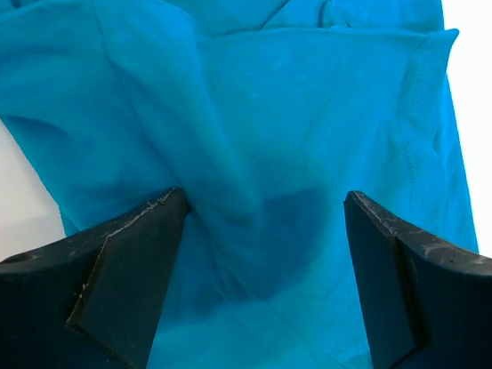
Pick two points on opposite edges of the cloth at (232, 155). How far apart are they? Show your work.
True size ≈ 21.4 cm
Edge pixels: (25, 155), (461, 155)
Size in pixels = 461 - 25 = 436 px
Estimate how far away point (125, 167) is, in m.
0.136
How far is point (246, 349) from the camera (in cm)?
16.0
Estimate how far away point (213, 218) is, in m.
0.151
